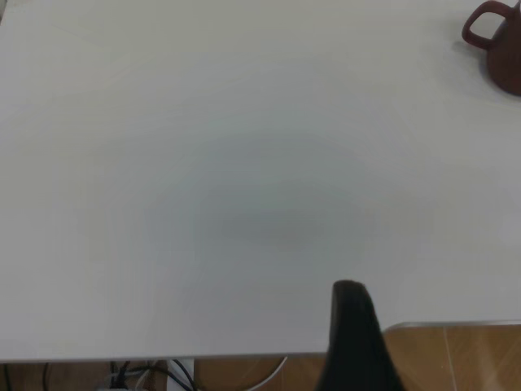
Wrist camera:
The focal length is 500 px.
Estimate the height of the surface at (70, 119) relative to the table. roughly 0.0 centimetres
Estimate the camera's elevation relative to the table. roughly 46.8 centimetres
